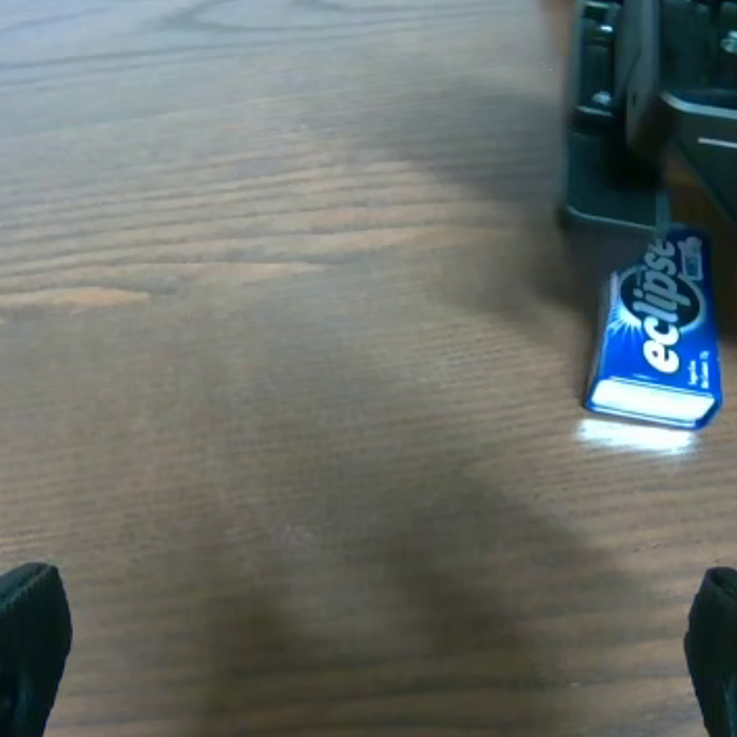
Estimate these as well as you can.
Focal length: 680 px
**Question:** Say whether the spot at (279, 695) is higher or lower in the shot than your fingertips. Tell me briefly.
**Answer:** In the shot, the spot at (279, 695) appears lower than the fingertips.

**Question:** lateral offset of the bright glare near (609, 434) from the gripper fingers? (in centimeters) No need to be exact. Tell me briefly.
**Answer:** Should be 8 centimetres right.

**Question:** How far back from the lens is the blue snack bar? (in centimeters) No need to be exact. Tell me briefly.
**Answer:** The blue snack bar sits about 21 centimetres away.

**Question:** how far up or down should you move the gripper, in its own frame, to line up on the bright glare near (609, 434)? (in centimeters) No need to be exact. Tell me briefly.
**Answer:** Move 5 centimetres down.

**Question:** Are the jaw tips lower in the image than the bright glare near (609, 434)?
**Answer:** Yes.

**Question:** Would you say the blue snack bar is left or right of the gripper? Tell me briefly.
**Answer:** The answer is right.

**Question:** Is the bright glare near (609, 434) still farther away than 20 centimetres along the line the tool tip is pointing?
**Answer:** no

